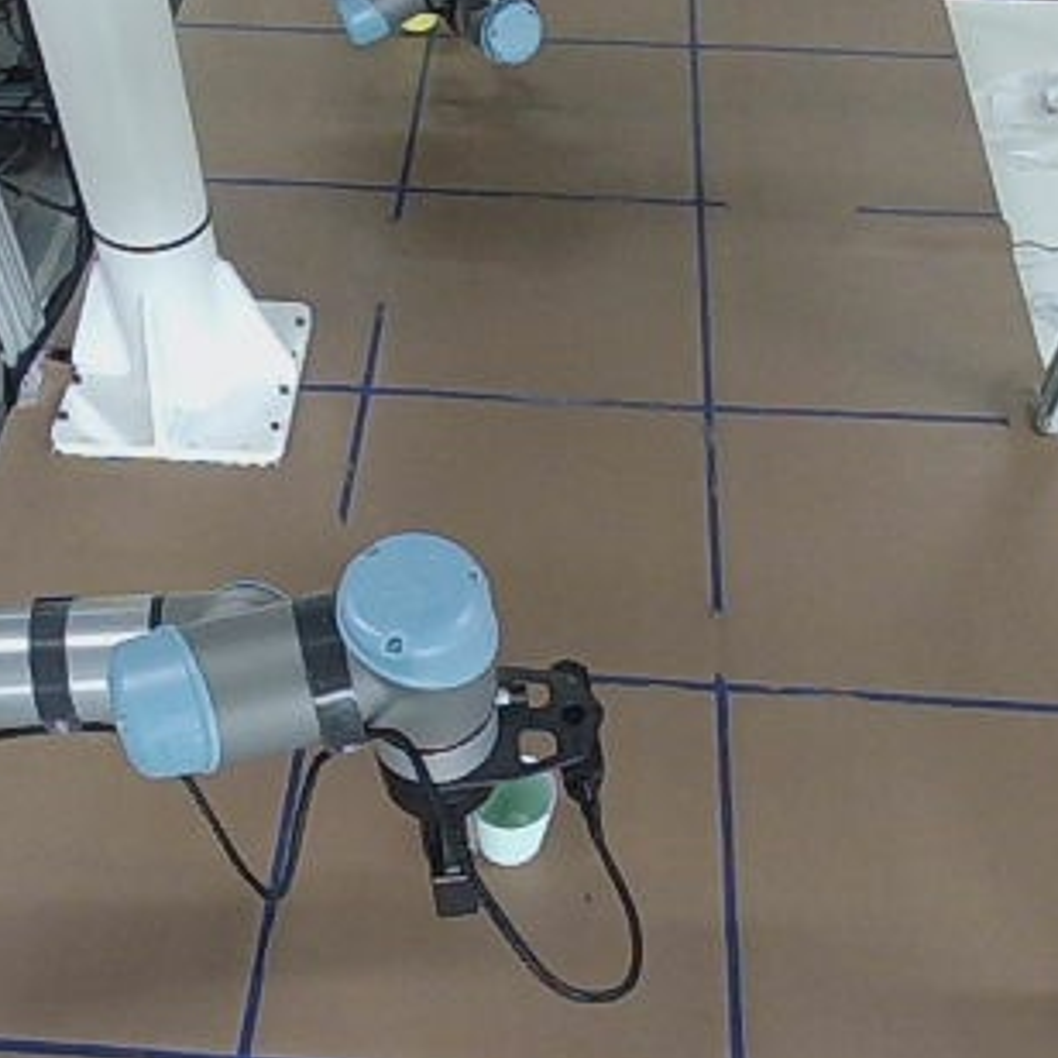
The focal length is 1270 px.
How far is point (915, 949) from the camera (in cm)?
108.2
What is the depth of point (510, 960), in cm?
107.0
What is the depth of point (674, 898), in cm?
110.9
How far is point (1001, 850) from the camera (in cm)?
113.4
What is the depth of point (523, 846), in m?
1.104
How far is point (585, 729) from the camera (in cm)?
75.1
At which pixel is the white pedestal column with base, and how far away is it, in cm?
(180, 358), 138.3 cm
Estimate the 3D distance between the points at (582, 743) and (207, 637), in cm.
23.4
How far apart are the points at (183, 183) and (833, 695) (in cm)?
80.7
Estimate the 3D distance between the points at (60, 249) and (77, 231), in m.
0.043
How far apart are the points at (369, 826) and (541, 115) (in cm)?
118.4
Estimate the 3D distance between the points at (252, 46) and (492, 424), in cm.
90.1
